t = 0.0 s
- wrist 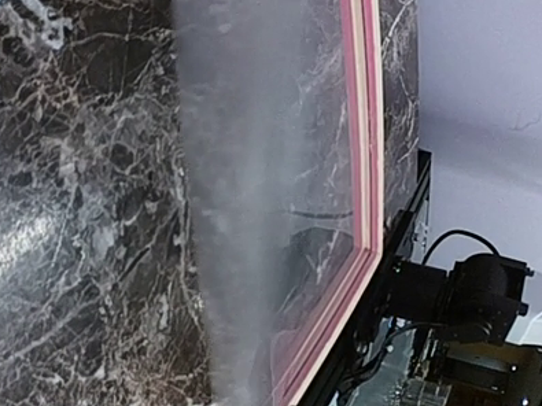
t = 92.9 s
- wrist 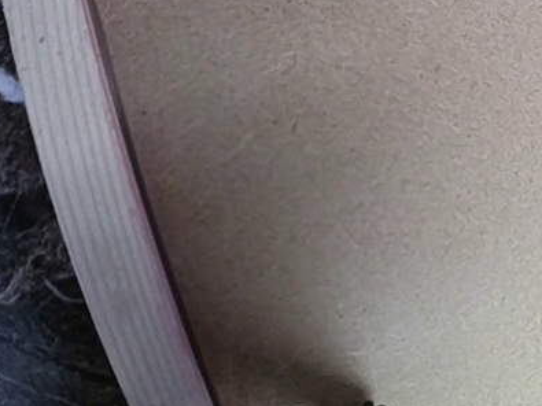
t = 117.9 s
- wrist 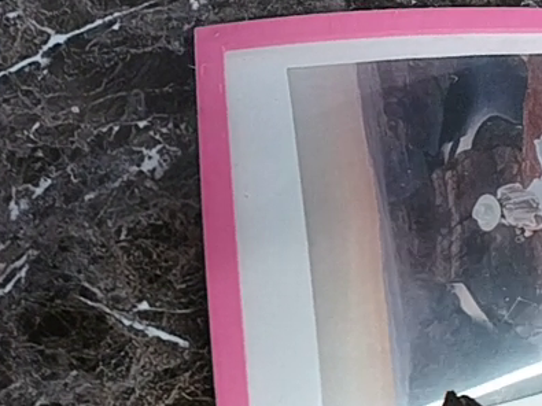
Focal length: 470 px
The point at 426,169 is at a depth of 315mm.
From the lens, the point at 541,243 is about 303mm away.
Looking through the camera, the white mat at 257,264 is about 303mm away.
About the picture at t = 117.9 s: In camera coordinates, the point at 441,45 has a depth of 346mm.
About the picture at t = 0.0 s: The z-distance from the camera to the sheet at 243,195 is 220mm.
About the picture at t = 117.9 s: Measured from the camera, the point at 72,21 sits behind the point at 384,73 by 61mm.
